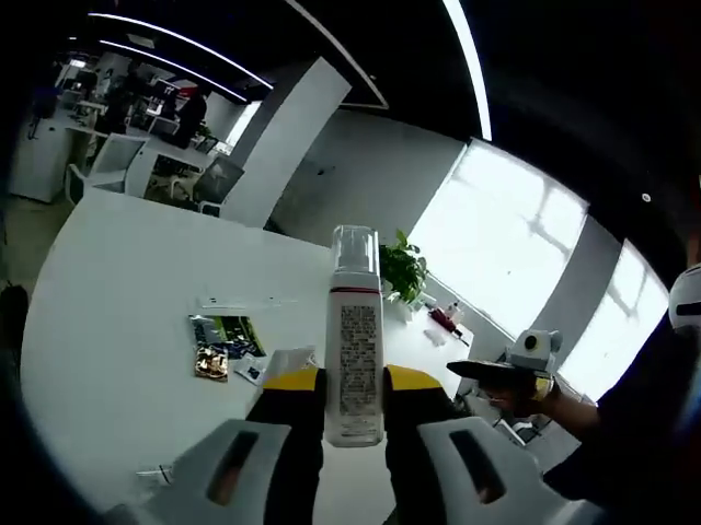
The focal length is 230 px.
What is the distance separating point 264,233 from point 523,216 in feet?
8.28

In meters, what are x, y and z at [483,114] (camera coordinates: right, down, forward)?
(1.232, -1.422, 1.615)

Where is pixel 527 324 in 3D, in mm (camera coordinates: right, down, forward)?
(1822, 649, 1877)

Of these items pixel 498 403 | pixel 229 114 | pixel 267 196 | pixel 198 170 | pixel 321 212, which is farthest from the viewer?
pixel 229 114

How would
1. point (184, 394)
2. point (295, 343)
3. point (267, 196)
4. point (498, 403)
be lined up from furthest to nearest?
point (267, 196)
point (295, 343)
point (498, 403)
point (184, 394)

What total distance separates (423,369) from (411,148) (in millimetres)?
2833

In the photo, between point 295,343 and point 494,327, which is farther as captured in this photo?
point 494,327

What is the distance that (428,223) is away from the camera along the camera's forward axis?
8.605 ft

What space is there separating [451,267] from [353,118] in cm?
286.3

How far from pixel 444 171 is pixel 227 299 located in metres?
2.74

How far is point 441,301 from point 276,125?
2.81m

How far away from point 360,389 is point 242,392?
349 mm

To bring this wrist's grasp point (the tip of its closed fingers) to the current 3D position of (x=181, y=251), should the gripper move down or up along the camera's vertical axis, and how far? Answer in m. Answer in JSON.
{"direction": "up", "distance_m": 0.086}

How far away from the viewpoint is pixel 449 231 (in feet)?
8.15

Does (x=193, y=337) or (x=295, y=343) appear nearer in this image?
(x=193, y=337)

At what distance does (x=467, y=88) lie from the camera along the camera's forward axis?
1813mm

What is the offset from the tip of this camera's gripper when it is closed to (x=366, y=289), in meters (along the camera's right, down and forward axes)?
(0.009, -0.037, -0.005)

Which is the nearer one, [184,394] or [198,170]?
[184,394]

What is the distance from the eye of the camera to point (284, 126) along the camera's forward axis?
2.38 meters

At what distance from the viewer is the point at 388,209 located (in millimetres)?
2845

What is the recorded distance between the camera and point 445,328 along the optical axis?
144.5 centimetres

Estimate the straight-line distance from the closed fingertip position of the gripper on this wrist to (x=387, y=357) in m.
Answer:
0.67

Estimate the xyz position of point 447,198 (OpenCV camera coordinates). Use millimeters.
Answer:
(1104, -767, 2529)

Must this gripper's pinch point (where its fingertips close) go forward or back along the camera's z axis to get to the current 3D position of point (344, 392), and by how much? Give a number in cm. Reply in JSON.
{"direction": "back", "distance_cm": 2.8}

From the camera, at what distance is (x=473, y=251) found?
231.2cm

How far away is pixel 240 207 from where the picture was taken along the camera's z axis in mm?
2640

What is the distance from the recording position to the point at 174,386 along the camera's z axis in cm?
24.2
